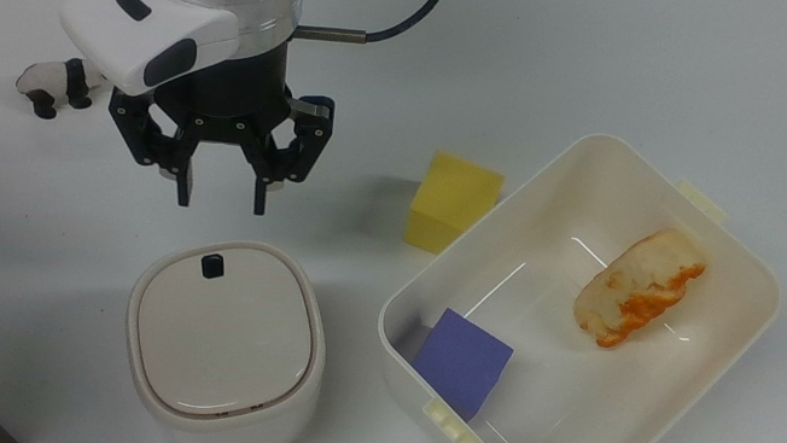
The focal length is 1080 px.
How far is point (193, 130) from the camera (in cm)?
66.3
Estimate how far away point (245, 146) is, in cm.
67.6
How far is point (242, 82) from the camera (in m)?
0.60
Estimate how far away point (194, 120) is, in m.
0.66
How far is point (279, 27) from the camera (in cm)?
57.6
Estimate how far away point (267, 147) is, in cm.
69.4
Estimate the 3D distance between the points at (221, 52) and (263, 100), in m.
0.07
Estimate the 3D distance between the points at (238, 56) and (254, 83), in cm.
3.5
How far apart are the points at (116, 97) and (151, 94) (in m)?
0.02
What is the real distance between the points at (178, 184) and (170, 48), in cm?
19.2
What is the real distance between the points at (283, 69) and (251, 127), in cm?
4.8
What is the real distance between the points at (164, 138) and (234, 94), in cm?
11.6
